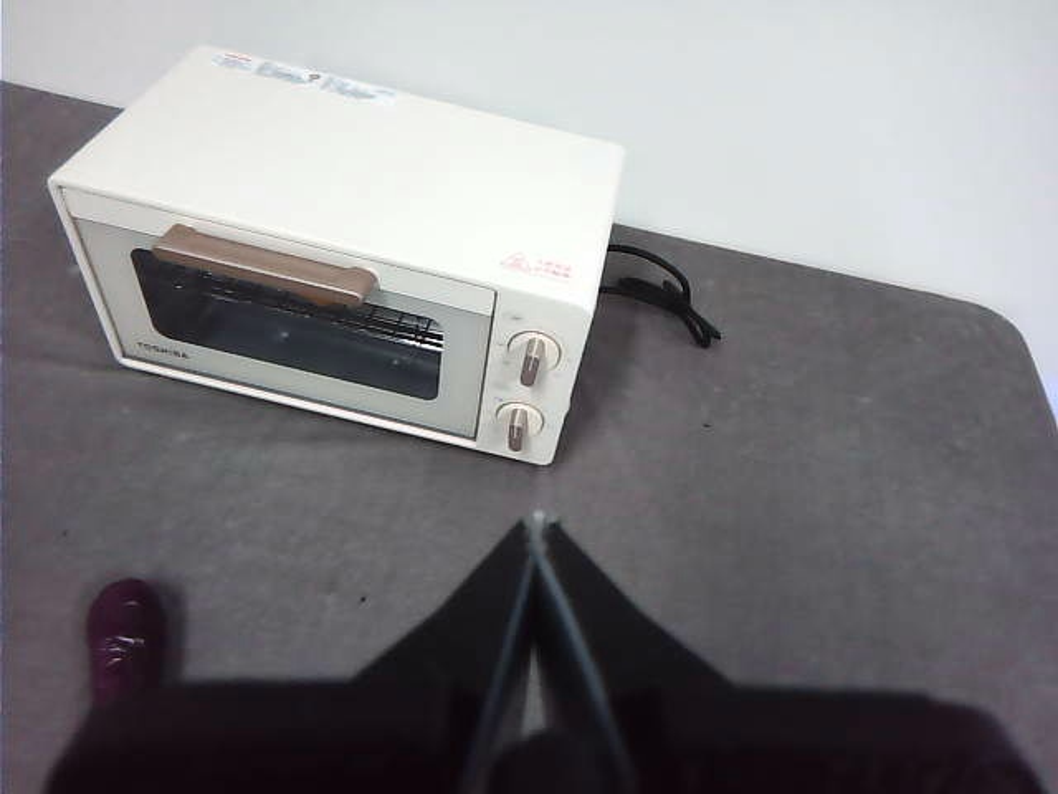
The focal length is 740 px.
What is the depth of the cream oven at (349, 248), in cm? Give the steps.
True span: about 35.4 cm
Endpoints: (50, 178), (594, 307)
Span in pixels = sqrt((594 - 50)^2 + (307 - 178)^2) = 559 px
Depth = focal length * true span / span in pixels = 740 * 35.4 / 559 = 46.9 cm
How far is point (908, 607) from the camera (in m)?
0.615
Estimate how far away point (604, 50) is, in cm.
76.9
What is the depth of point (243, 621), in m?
0.515
